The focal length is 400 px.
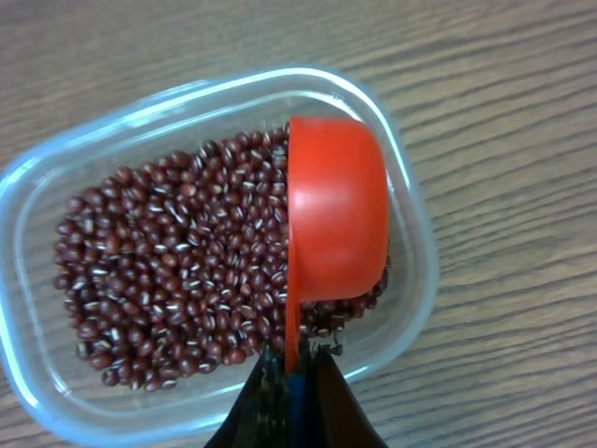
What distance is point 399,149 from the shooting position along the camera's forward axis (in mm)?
138

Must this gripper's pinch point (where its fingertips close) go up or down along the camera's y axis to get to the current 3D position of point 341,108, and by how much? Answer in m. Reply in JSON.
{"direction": "up", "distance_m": 0.078}

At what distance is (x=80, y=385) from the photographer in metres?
0.155

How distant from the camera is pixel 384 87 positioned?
0.214m

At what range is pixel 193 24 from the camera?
0.724 ft

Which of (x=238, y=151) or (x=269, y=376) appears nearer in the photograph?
(x=269, y=376)

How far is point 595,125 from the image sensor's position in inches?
8.15

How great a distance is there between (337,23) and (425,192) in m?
0.103

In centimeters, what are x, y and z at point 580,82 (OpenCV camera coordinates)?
(14.9, -7.5, 20.8)

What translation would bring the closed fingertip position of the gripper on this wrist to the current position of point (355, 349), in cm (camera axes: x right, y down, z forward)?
(1.8, 1.0, 4.9)

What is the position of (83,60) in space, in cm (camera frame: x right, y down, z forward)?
(-11.8, -9.0, 22.3)

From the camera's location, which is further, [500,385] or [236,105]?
[500,385]

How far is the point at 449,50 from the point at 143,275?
190mm

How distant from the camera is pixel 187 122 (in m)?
0.152

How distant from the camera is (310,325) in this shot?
0.542 feet

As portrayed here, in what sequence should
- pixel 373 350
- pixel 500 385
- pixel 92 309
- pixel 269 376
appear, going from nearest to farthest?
pixel 269 376 → pixel 373 350 → pixel 92 309 → pixel 500 385

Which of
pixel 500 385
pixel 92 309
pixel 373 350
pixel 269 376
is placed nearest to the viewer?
pixel 269 376

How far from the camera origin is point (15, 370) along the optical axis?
0.466 ft

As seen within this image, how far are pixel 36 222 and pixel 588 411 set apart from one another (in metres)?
0.271

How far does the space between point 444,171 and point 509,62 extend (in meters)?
0.068

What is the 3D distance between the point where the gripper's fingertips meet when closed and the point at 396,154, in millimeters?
79

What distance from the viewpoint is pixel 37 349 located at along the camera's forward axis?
14.9 centimetres

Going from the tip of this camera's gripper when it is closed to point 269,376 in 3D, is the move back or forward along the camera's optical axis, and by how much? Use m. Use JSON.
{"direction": "back", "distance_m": 0.018}

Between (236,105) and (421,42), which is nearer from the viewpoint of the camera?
(236,105)

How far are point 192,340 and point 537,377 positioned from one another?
0.173 m

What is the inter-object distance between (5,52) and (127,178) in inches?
5.27

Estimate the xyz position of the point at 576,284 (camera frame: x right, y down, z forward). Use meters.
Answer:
(0.144, 0.031, 0.204)
